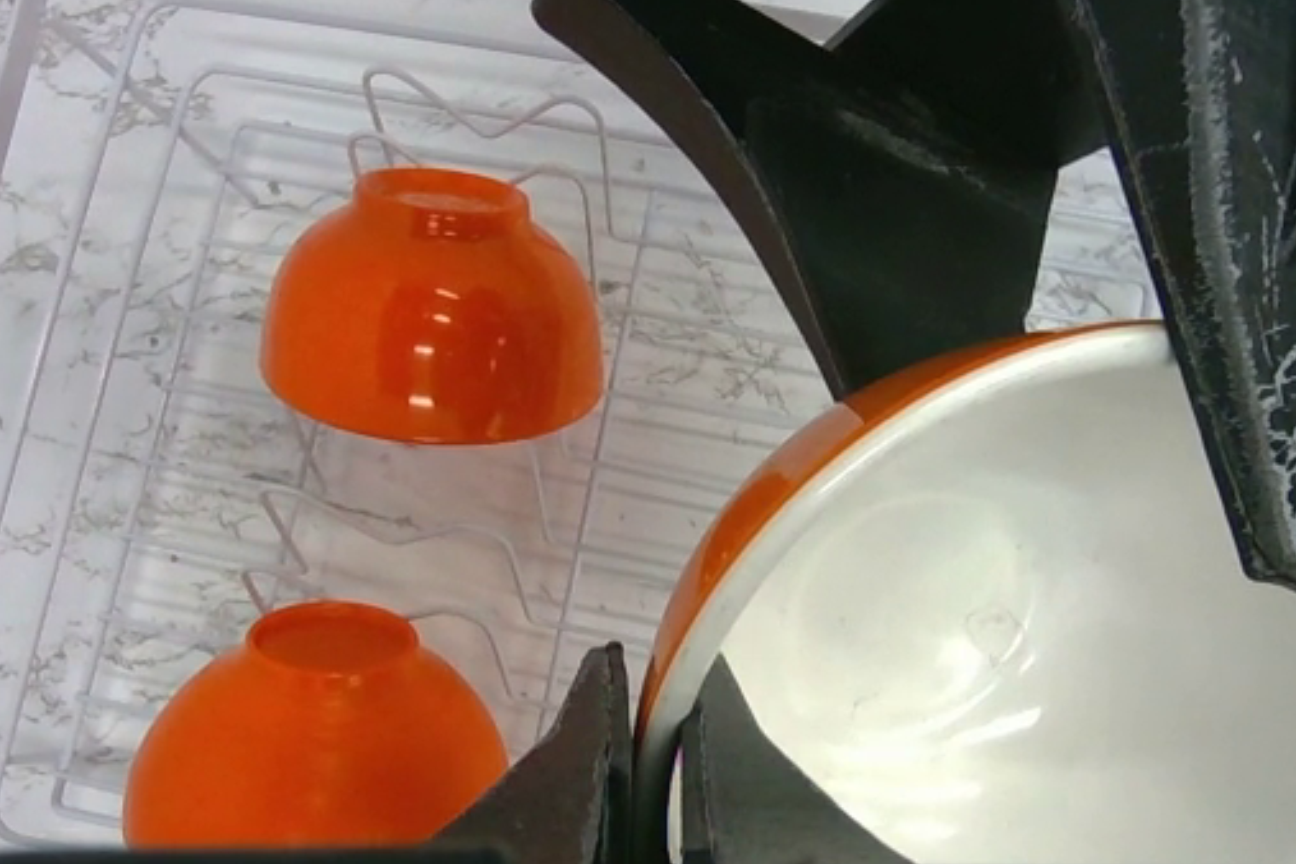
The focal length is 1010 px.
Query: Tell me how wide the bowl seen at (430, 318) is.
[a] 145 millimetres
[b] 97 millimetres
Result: b
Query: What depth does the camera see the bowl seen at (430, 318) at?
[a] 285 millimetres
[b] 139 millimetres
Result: a
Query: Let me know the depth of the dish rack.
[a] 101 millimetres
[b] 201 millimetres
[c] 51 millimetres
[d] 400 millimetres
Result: d
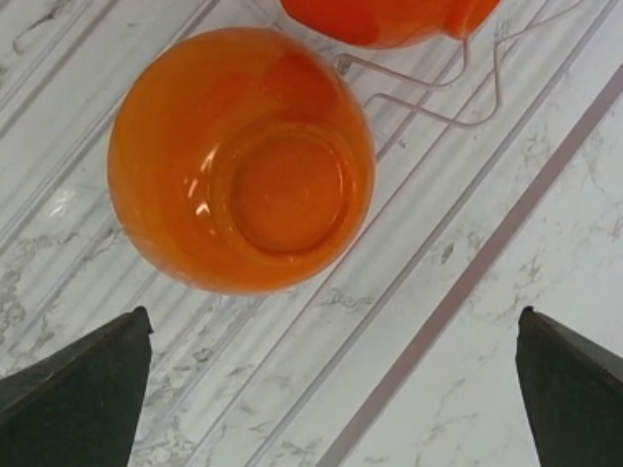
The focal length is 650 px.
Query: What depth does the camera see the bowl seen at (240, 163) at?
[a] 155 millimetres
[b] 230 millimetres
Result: b
